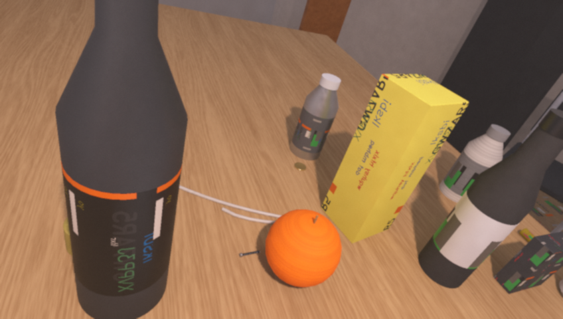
| distance the bottle near <492, 207> to the box near <390, 152> | 11.7 centimetres |
| 3D dist the point at <347, 176> to the point at <367, 264> | 11.0 centimetres |
| the point at <347, 176> vs the bottle near <492, 207> farther | the point at <347, 176> |
| closer to camera (the point at <184, 253> vs the point at <367, 264>) | the point at <184, 253> |
| direct distance the point at <151, 266>–the point at <168, 33> | 74.6 centimetres |
